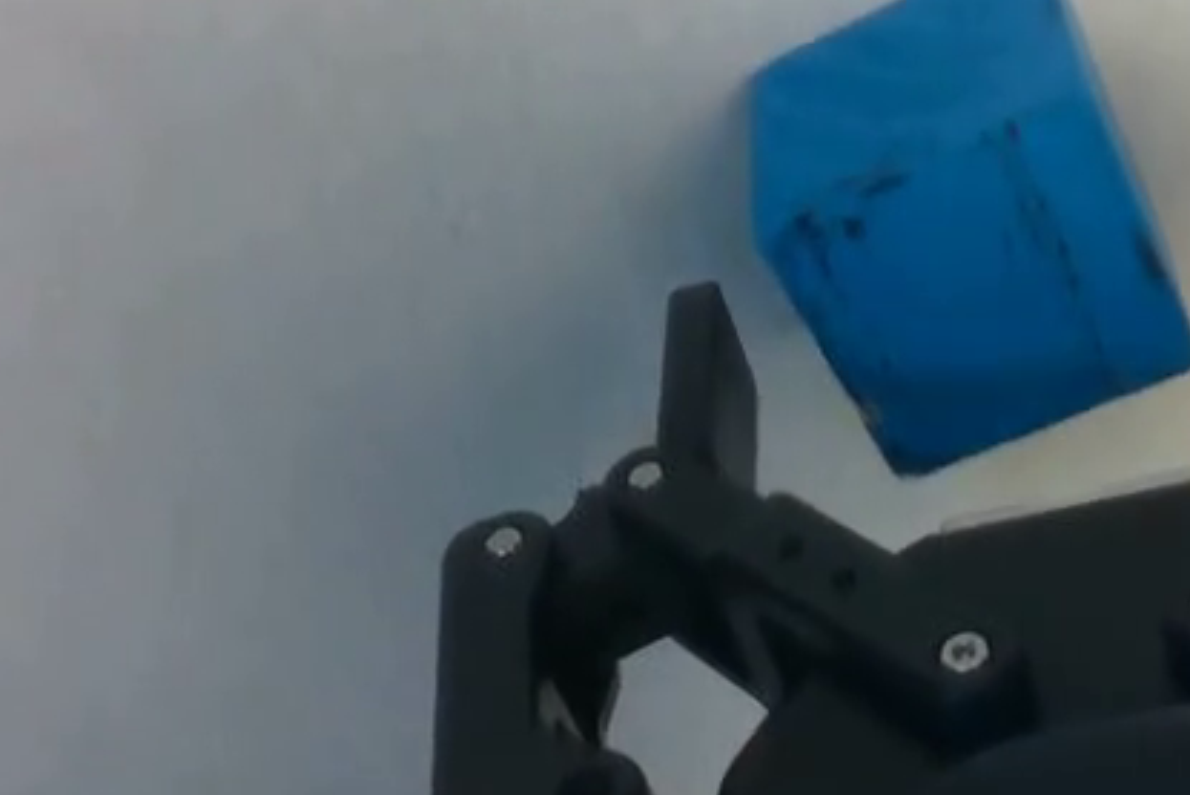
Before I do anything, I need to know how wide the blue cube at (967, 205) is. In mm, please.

roughly 49 millimeters

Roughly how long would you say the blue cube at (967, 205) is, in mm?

roughly 69 millimeters

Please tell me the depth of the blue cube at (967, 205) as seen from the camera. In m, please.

roughly 0.232 meters

